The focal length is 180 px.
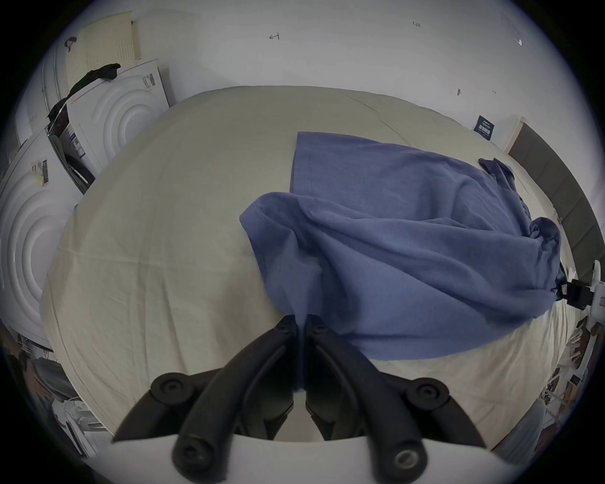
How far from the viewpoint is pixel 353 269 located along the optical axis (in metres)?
0.130

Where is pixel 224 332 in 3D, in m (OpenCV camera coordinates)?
(-0.062, 0.071, 0.122)

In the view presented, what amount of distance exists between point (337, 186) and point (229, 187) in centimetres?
13.0

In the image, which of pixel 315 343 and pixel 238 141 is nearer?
pixel 315 343

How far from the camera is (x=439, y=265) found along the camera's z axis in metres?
0.137

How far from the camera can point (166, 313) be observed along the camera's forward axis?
0.411 ft

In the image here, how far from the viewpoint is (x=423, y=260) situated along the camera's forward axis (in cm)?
13.9

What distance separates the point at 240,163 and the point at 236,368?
244mm

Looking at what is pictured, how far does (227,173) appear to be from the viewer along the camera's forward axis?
0.708 ft

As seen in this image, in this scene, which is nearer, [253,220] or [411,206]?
[253,220]

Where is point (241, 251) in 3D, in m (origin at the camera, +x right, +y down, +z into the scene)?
(-0.056, 0.008, 0.158)

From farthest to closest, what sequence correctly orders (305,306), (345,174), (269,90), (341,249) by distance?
(269,90) > (345,174) > (341,249) > (305,306)

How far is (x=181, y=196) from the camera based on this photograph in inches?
7.75

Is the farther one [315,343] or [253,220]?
[253,220]

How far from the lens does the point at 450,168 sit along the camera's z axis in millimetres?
222

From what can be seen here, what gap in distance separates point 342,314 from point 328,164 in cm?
18.4

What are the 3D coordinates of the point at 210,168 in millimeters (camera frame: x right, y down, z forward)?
(-134, -109, 225)

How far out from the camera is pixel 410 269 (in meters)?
0.140

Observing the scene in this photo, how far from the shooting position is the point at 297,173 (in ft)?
0.688

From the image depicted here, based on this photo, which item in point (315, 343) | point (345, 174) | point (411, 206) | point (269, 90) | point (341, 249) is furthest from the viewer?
point (269, 90)

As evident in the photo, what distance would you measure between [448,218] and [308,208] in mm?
165

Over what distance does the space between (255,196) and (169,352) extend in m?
0.181

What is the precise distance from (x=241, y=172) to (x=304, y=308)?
0.622ft
